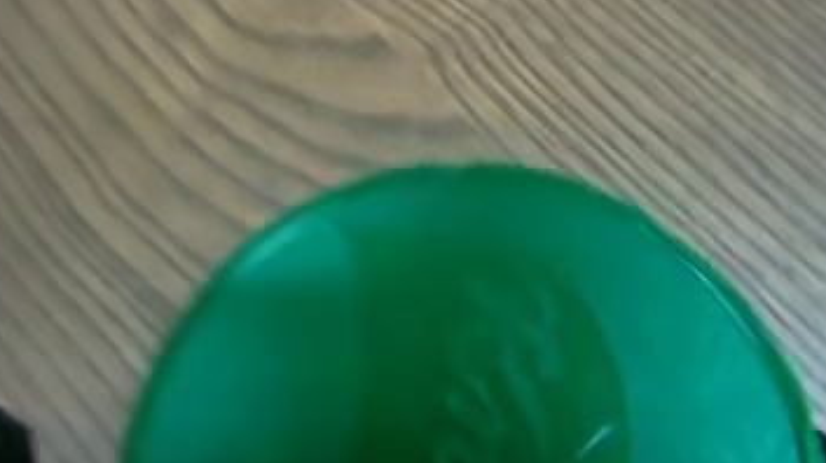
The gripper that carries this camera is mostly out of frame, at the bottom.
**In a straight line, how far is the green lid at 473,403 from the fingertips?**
3 centimetres

